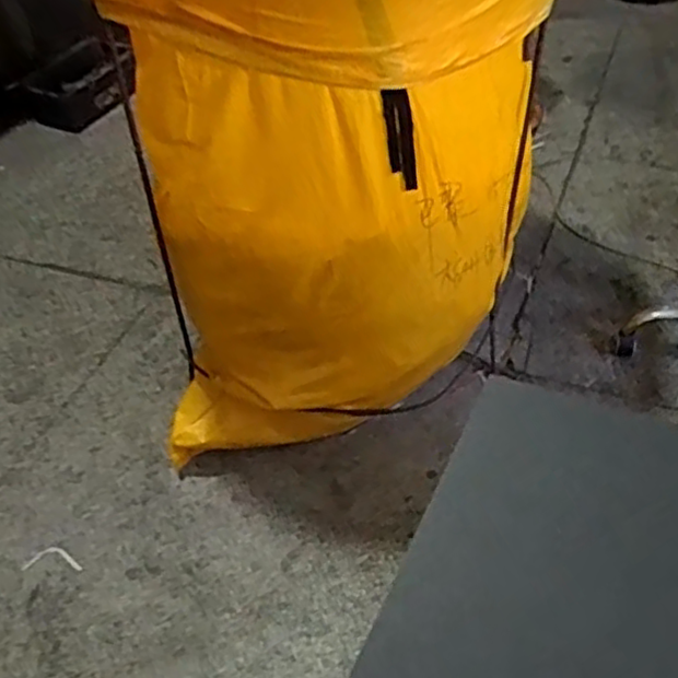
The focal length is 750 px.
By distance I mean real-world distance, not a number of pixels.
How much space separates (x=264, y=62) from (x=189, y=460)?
0.91 meters

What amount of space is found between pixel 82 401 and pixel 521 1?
1332 millimetres

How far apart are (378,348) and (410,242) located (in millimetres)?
230

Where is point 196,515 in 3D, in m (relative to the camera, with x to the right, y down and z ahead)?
(-0.309, 0.390, 1.654)

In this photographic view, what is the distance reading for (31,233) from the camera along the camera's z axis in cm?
237.6

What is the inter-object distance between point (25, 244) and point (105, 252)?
0.716 feet

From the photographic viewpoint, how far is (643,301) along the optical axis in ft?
6.66

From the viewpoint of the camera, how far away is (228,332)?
1.52 m

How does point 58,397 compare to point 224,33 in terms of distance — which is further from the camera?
point 58,397

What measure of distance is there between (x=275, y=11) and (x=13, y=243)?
1.53 m

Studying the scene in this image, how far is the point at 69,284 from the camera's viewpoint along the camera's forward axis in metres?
2.25

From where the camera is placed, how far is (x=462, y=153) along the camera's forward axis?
4.306 ft

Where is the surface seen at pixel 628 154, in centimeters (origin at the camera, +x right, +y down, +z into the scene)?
(103.8, -65.8, 264.8)

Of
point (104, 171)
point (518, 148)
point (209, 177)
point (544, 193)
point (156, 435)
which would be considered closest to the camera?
point (209, 177)

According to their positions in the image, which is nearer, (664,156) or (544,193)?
(544,193)

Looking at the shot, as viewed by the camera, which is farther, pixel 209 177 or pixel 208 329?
pixel 208 329

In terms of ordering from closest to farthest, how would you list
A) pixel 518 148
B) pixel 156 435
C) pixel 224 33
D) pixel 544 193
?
1. pixel 224 33
2. pixel 518 148
3. pixel 156 435
4. pixel 544 193

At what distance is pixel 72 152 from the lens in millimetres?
2752

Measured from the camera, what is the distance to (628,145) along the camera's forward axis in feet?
8.84

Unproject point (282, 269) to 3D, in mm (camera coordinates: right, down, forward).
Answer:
(-97, -121, 1390)

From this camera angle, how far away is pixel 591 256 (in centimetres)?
226.2

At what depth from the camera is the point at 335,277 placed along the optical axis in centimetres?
137.5

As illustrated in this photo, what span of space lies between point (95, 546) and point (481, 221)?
1056 mm
